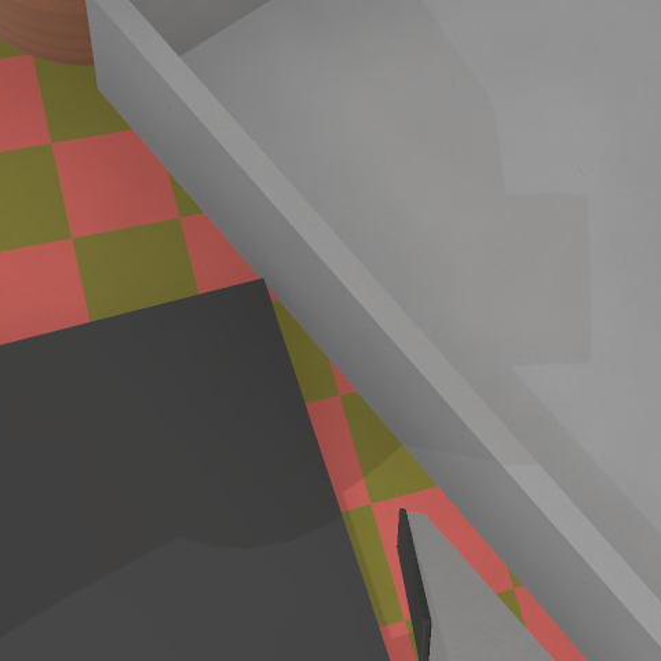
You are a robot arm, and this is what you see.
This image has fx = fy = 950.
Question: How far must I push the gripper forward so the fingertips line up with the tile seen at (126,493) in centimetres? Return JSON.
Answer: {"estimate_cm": 5.0}

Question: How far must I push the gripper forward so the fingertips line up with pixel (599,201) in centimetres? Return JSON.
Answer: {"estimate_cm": 10.9}

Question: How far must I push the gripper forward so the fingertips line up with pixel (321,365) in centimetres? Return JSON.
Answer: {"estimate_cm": 7.8}

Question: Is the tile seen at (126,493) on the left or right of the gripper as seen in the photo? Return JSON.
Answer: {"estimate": "left"}

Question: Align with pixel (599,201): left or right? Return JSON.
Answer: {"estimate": "right"}

